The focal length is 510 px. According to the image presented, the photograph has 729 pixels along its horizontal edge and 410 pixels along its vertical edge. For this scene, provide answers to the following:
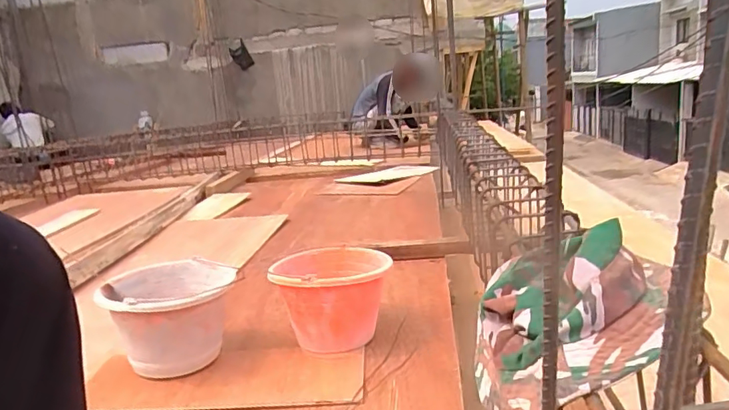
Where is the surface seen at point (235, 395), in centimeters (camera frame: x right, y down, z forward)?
(-22.6, 33.5, 89.7)

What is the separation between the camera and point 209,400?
0.900m

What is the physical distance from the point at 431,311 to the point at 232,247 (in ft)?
3.386

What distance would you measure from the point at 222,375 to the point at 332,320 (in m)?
0.233

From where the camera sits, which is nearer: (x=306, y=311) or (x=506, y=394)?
(x=506, y=394)

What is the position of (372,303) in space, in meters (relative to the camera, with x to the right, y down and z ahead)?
(0.015, 0.198, 1.024)

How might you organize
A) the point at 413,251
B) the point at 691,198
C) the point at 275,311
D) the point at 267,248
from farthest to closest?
1. the point at 267,248
2. the point at 413,251
3. the point at 275,311
4. the point at 691,198

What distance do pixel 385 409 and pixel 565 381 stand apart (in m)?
0.475

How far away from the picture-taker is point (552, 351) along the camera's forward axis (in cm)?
37.8

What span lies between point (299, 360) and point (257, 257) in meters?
0.721

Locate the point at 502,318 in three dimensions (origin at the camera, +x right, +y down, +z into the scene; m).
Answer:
(0.151, 0.124, 0.557)

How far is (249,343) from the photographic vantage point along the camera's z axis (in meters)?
1.102

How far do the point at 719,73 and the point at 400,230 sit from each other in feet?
6.061

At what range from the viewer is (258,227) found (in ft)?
6.945

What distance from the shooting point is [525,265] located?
1.997 ft

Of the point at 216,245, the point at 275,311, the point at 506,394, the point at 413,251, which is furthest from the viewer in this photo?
the point at 216,245

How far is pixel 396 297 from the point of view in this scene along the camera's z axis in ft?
4.283

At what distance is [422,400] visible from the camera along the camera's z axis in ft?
2.793

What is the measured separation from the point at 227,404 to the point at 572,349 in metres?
0.647

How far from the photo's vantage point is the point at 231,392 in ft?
2.973

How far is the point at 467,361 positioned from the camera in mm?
1362

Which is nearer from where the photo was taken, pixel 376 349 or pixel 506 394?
pixel 506 394
